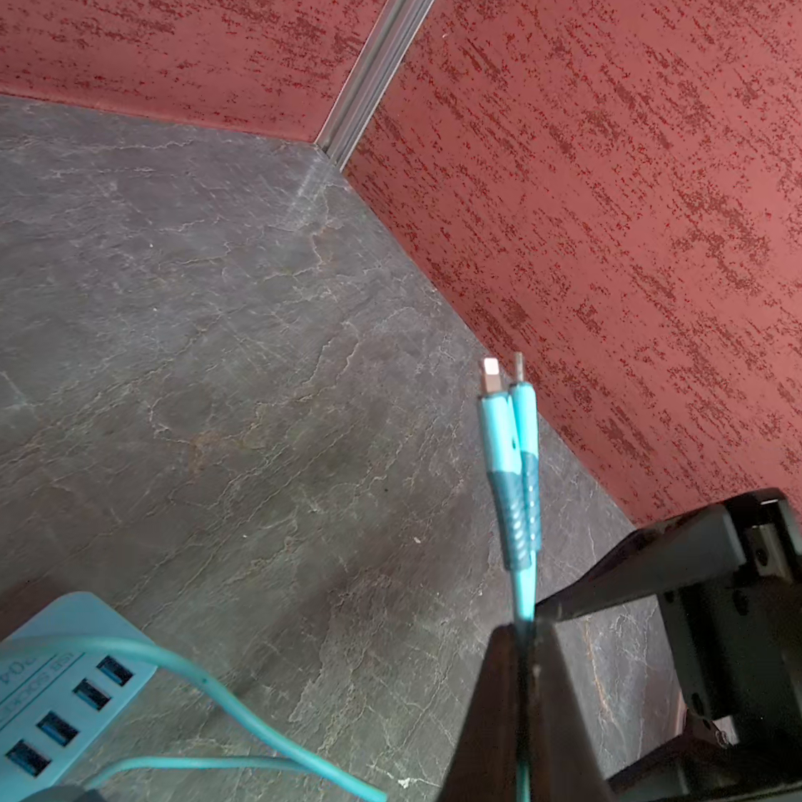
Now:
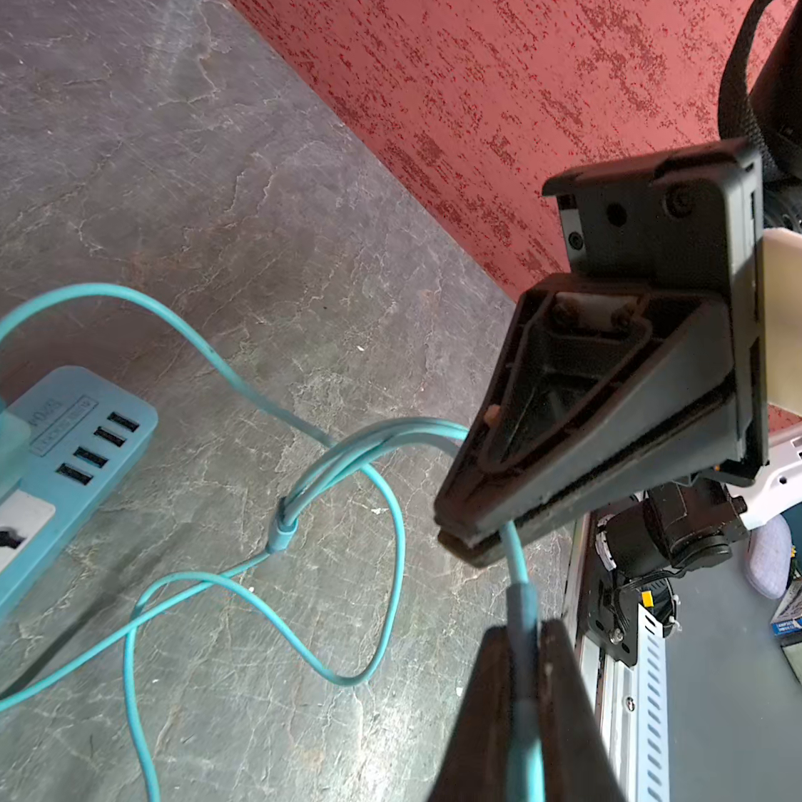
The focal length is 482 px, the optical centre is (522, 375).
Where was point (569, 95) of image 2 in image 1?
[661, 270]
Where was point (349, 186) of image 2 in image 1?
[431, 351]
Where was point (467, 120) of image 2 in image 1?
[554, 288]
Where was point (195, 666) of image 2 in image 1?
out of view
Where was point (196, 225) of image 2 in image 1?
[271, 399]
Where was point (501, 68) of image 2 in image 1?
[592, 243]
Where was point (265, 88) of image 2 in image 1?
[368, 258]
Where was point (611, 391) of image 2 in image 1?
moved
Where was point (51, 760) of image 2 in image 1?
out of view
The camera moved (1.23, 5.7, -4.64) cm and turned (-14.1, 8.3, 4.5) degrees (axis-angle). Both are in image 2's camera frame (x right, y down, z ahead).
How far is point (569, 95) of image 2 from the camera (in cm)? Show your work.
In image 1: (661, 270)
Lens distortion: small, but non-square pixels can throw off triangulation
Estimated depth ~ 59.3 cm
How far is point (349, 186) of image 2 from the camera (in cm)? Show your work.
In image 1: (431, 351)
Lens distortion: small, but non-square pixels can throw off triangulation
Estimated depth ~ 53.8 cm
